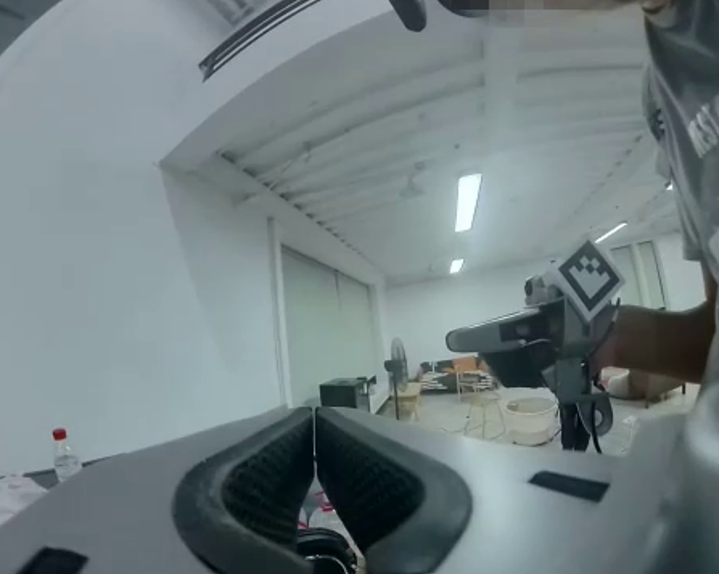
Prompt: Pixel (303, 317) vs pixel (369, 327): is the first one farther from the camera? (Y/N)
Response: N.

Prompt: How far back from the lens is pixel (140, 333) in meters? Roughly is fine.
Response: ~0.9 m.

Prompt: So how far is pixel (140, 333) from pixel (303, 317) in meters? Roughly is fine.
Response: ~1.8 m.

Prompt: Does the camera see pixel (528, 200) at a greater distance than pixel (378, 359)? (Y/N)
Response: N.

